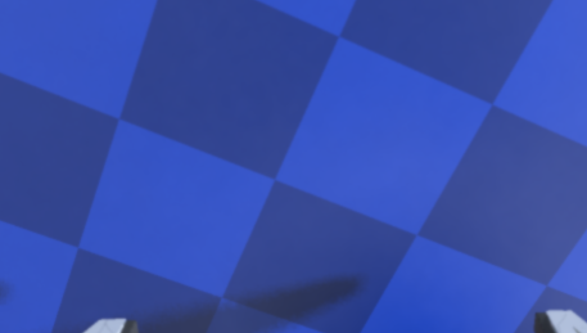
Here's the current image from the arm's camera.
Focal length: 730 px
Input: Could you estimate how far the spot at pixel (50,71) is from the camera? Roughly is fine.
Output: 16cm
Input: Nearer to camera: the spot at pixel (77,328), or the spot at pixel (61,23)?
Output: The spot at pixel (61,23)
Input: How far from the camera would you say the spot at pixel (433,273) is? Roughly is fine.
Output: 18cm
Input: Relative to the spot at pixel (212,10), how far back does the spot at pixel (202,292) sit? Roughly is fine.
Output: 3cm
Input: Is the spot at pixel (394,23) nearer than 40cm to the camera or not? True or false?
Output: True
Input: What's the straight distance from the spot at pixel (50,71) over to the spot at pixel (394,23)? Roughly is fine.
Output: 7cm
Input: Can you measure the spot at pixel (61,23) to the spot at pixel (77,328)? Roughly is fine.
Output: 8cm
